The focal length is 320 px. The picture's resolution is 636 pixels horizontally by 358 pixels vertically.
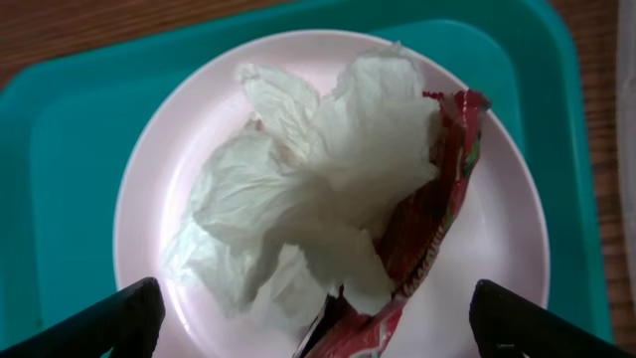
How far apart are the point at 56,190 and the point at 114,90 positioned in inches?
2.90

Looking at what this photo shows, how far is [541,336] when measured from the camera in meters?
0.066

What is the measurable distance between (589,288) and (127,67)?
23.8cm

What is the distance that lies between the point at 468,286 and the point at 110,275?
19.3cm

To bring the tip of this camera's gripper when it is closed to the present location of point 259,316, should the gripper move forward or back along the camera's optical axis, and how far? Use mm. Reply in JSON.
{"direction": "forward", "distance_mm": 63}

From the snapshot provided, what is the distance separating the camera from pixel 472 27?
13.7 cm

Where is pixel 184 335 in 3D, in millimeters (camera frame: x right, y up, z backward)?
(-67, -81, -163)

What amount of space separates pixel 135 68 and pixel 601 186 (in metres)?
0.229

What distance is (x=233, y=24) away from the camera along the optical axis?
15.7 centimetres

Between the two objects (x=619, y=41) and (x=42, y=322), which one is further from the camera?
(x=42, y=322)

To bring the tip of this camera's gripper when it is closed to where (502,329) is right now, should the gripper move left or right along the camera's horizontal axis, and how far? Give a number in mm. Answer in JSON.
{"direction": "right", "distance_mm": 47}

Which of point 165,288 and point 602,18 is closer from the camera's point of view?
point 602,18

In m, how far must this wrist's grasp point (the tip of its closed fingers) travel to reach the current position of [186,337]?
0.106

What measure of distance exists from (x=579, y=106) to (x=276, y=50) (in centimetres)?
12.6

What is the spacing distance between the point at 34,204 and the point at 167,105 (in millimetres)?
128

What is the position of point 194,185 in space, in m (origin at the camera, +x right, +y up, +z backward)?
(-0.059, -0.004, -0.156)

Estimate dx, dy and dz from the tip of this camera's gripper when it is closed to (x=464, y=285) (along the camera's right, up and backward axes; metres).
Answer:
(0.064, -0.011, -0.042)

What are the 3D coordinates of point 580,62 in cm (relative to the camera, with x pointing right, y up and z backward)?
(10.9, 4.7, -13.1)

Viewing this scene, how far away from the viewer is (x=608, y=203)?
0.419 feet

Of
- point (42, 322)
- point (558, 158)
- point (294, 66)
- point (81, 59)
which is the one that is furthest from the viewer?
point (42, 322)

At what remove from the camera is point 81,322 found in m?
0.066

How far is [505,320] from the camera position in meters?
0.078

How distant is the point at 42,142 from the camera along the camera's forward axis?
0.660ft

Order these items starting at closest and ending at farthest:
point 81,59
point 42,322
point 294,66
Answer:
1. point 294,66
2. point 81,59
3. point 42,322

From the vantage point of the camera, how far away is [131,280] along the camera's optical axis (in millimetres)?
163

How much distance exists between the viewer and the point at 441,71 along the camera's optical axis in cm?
13.0

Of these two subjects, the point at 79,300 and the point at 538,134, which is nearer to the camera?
the point at 538,134
